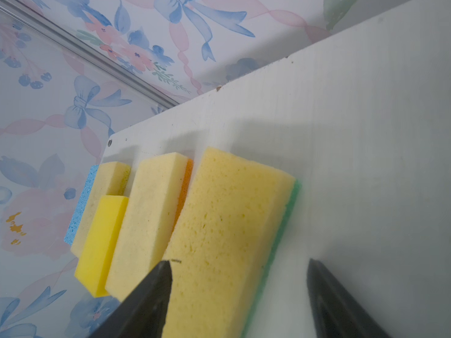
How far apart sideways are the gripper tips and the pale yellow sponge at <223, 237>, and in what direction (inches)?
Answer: 0.3 in to the left.
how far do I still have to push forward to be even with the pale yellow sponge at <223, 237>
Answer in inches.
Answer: 0.9 in.
